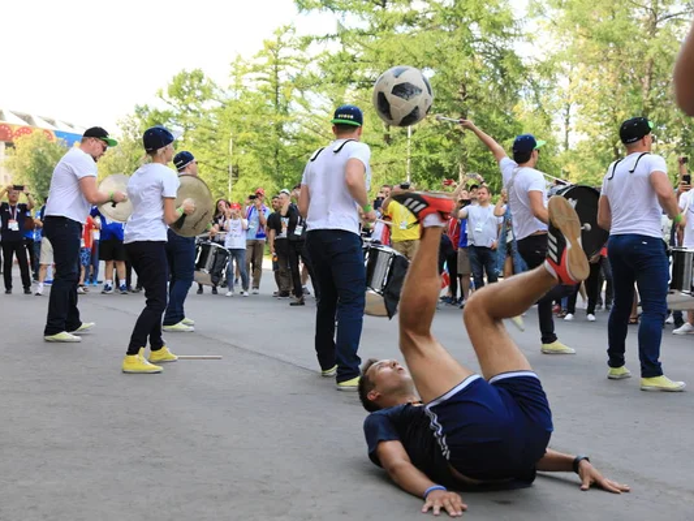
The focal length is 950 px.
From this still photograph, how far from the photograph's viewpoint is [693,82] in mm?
1992

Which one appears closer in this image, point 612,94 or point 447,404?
point 447,404

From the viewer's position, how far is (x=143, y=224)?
7.86 m

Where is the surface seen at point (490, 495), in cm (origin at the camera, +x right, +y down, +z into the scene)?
(62, 102, 412)

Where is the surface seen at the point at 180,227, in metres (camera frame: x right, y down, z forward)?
(-1.65, -0.33, 9.42)

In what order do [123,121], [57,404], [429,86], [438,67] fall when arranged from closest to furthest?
[57,404]
[429,86]
[438,67]
[123,121]

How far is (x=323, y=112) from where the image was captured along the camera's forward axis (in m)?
38.4

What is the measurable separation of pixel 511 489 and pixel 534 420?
1.39 feet

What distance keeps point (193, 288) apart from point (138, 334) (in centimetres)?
1290

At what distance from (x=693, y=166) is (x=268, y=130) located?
1673 centimetres

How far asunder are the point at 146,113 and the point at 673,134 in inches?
1301

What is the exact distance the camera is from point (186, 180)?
33.0 feet

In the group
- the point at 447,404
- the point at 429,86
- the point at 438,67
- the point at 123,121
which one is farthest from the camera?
the point at 123,121

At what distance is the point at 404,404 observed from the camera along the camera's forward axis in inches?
174

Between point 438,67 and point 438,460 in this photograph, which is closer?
point 438,460

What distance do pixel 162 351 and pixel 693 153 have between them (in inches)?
1200

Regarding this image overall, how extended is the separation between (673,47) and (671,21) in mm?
2529

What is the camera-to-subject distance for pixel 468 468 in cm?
399

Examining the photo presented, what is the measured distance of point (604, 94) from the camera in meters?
35.1

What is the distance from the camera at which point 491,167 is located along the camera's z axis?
3468cm

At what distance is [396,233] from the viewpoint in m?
16.2

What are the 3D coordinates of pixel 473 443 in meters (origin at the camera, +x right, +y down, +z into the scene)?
(0.52, 0.75, 3.90)

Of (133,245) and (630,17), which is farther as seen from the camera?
(630,17)
